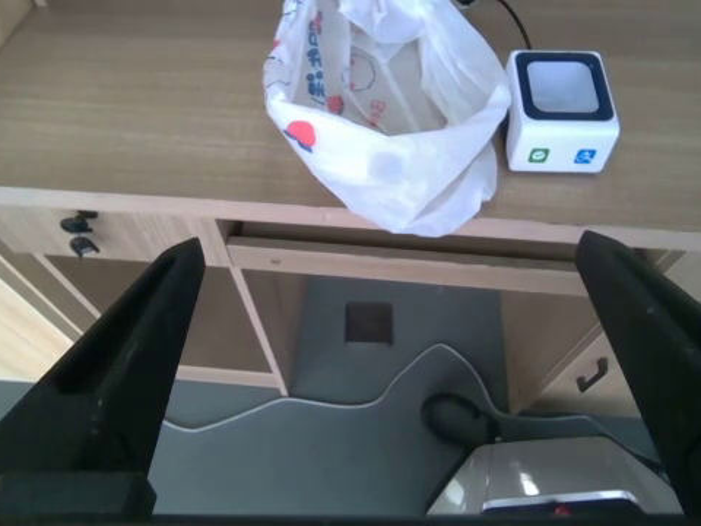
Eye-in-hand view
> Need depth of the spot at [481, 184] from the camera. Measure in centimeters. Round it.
46 centimeters
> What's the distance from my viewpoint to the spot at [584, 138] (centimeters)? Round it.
46 centimeters
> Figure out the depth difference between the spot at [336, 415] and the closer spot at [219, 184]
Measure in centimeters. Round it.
58 centimeters
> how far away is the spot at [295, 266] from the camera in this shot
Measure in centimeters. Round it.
60 centimeters
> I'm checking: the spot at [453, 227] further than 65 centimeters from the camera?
no
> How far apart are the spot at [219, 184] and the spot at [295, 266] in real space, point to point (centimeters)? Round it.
15 centimeters
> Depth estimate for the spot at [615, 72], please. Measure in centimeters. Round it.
60 centimeters
